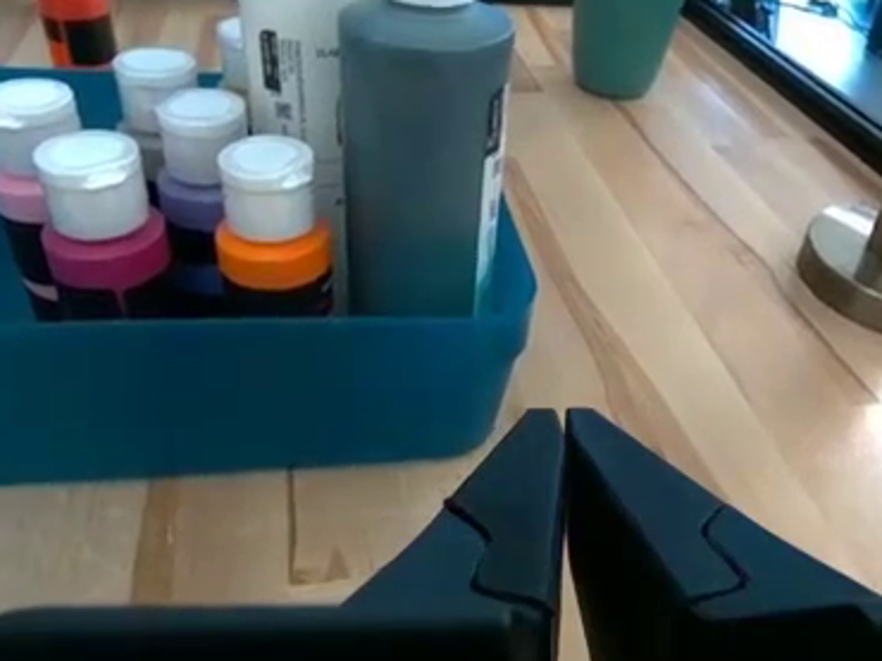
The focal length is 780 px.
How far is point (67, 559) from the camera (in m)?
0.226
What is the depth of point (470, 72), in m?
0.209
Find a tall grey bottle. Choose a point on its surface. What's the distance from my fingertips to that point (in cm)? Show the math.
Where the fingertips would meet: at (577, 451), depth ≈ 10.9 cm
Tall grey bottle: at (425, 39), depth ≈ 20.4 cm
Forward = object depth − fingertip depth = 20.4 − 10.9 = 9.5 cm
Right of the fingertips ≈ -3.1 cm
Down from the fingertips ≈ -9.2 cm
Distance = √(forward² + right² + down²) = √(9.5² + (-3.1)² + (-9.2)²) = 13.6 cm
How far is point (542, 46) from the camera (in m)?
0.624
